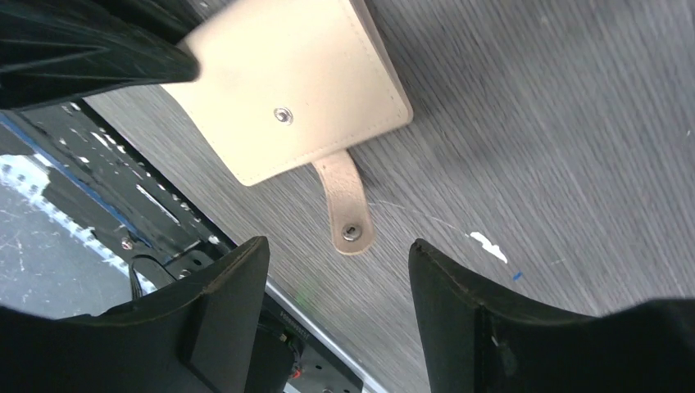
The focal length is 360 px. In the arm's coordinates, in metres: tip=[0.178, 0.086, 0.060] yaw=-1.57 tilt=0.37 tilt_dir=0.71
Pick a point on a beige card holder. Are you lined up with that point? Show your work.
Beige card holder: at (295, 94)
Where the gripper would land: (354, 198)
Gap right in the picture ≈ -0.026 m
Gap up in the picture ≈ 0.051 m
Picture right, in the arm's axes = (cos(yaw), sin(yaw)) = (cos(-1.57), sin(-1.57)) = (0.001, -1.000)
Picture up, in the arm's axes = (-sin(yaw), cos(yaw)) = (1.000, 0.001)
Move = gap right × picture right + gap up × picture up = -0.026 × (0.001, -1.000) + 0.051 × (1.000, 0.001) = (0.051, 0.026) m
Goal = tip + move = (0.178, 0.086) + (0.051, 0.026) = (0.229, 0.112) m
Length of the move = √(0.051² + 0.026²) = 0.057 m
Lined up (within 0.02 m)? 0.057 ≥ 0.02, so no
